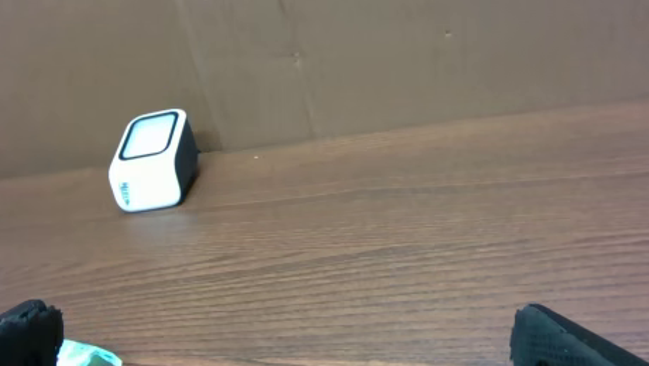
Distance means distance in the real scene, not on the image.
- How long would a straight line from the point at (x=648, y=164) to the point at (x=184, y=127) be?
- 0.509 m.
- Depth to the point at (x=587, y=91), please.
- 0.566 m.
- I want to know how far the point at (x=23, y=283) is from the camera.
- 0.477 m.
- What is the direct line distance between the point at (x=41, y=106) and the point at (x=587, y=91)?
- 0.804 m.
